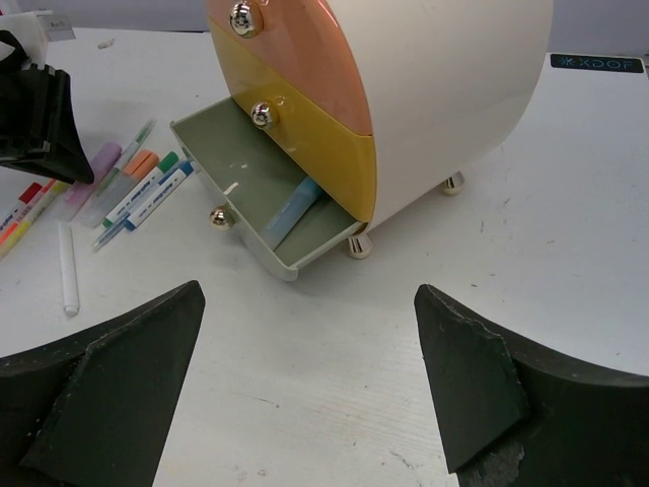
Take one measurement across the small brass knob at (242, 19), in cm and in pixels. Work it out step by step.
Real size ≈ 2.0 cm
Opposite edges: (230, 19), (262, 19)
Size in pixels = 262 - 230 = 32 px
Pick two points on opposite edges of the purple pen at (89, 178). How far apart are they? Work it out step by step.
Real size ≈ 11.4 cm
Opposite edges: (59, 218), (116, 144)
Size in pixels = √((116 - 59)² + (218 - 144)²) = 93 px
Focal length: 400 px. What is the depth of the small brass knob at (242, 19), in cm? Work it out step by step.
Depth = focal length × real size / size in pixels = 400 × 2.0 / 32 = 25.0 cm
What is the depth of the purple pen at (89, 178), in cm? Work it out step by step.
Depth = focal length × real size / size in pixels = 400 × 11.4 / 93 = 49.0 cm
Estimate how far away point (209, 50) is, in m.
0.646
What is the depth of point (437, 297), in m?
0.127
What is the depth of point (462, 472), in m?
0.102
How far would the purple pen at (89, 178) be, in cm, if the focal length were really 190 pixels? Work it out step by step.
Depth = focal length × real size / size in pixels = 190 × 11.4 / 93 = 23.3 cm
